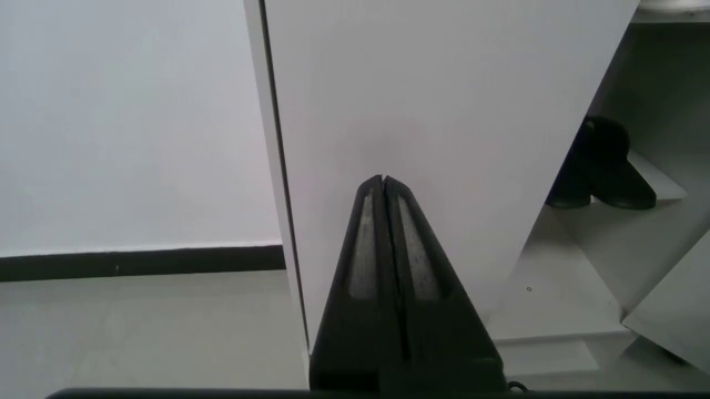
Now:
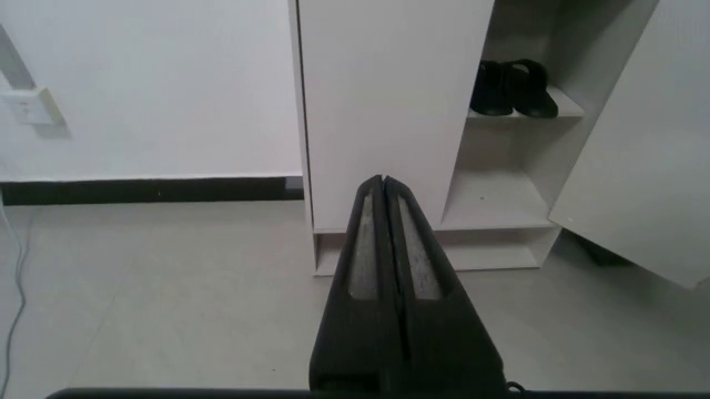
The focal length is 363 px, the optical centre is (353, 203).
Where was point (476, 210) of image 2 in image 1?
[523, 308]
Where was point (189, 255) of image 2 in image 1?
[149, 356]
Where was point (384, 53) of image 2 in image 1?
[412, 150]
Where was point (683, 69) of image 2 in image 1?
out of view
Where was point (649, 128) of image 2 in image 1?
out of view
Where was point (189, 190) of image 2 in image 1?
[153, 263]
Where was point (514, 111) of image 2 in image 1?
[592, 200]
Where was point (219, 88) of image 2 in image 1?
[181, 147]
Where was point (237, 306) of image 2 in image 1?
out of view
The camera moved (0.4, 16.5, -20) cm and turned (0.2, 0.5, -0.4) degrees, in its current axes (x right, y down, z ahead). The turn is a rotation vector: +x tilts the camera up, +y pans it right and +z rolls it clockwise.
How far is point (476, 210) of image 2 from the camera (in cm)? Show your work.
Match in image 1: (523, 308)
Lens distortion: small
Without the rotation = (523, 308) rotated by (-0.2, -0.5, 0.4) degrees = (519, 310)
Parallax in y = 310 - 210 = 100 px
Pixels from centre = 310 - 203 = 107 px
Depth = (focal length * move down - pixels from centre * move ahead) / parallax = (363 * 16.5 - 107 * (-20)) / 100 = (5989.5 - (-2140)) / 100 = 8129.5 / 100 = 81.3 cm
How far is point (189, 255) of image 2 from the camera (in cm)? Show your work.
Match in image 1: (149, 356)
Lens distortion: small
Without the rotation = (149, 356) rotated by (-0.2, -0.5, 0.4) degrees = (143, 357)
Parallax in y = 357 - 255 = 102 px
Pixels from centre = 357 - 203 = 154 px
Depth = (focal length * move down - pixels from centre * move ahead) / parallax = (363 * 16.5 - 154 * (-20)) / 102 = (5989.5 - (-3080)) / 102 = 9069.5 / 102 = 88.9 cm
